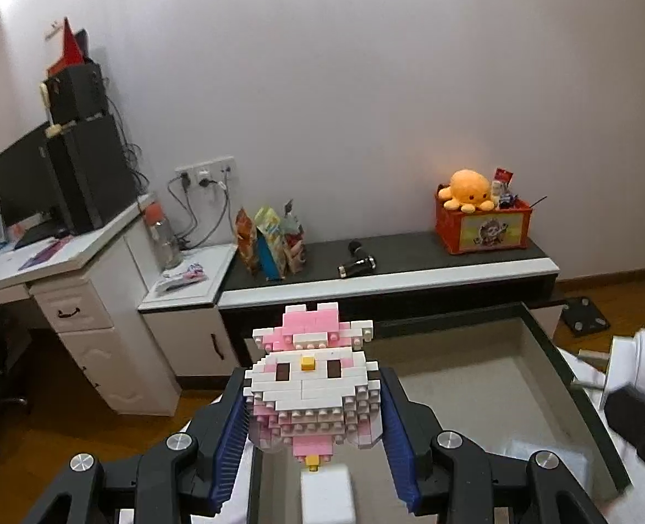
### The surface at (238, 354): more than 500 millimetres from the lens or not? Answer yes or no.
yes

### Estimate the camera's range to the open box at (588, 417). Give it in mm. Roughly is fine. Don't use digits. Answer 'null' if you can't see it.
one hundred ninety-five millimetres

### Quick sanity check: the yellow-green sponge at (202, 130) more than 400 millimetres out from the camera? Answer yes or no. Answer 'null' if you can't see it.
null

